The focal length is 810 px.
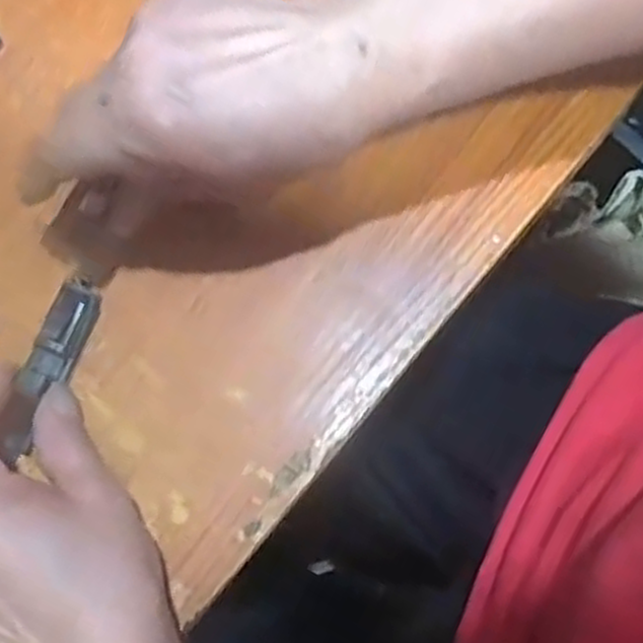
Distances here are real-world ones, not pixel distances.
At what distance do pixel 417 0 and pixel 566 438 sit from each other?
0.254 m

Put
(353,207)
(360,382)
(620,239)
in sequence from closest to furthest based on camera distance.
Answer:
(360,382) < (353,207) < (620,239)

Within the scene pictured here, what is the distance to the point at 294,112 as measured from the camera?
0.284m

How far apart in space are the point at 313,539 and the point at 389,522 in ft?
0.157

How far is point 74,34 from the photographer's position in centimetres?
39.9

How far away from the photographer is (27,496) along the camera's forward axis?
11.26 inches

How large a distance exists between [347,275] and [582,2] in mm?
142

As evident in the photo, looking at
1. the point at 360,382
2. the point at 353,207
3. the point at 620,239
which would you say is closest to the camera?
the point at 360,382

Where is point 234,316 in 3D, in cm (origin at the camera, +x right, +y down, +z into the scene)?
(-3.8, -0.2, 36.1)

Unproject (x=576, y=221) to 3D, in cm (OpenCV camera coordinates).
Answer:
(20.4, -7.9, 65.5)

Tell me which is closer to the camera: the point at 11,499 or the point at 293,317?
the point at 11,499

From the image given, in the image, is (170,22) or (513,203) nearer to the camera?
(170,22)

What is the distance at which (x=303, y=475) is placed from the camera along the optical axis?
0.339m

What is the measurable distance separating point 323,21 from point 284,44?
0.016 m

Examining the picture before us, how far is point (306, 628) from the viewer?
1.510ft

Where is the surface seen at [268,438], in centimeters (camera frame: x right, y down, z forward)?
(-2.3, 5.0, 34.5)

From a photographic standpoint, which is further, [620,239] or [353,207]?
[620,239]

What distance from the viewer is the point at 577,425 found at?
1.439ft

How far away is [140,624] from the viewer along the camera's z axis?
28.1cm

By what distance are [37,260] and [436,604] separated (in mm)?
300

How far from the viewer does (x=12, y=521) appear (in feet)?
0.911

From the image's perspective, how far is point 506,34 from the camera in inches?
11.16
